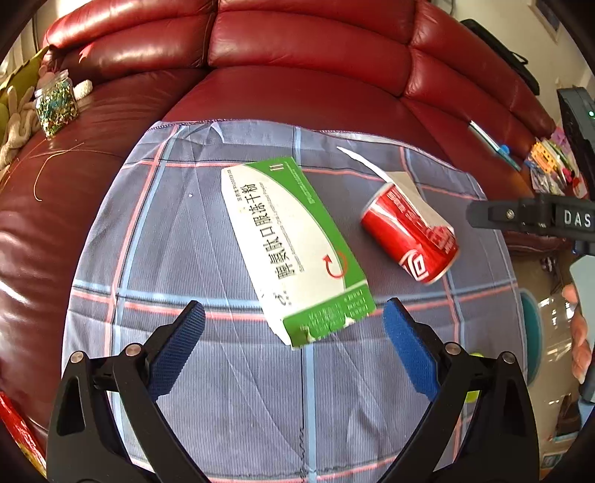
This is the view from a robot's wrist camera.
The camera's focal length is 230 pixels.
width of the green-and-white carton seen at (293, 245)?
7.8 centimetres
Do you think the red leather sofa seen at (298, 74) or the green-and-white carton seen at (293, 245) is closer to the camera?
the green-and-white carton
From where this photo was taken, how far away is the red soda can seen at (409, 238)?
18.0 centimetres
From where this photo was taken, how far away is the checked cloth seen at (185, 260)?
18.2 centimetres
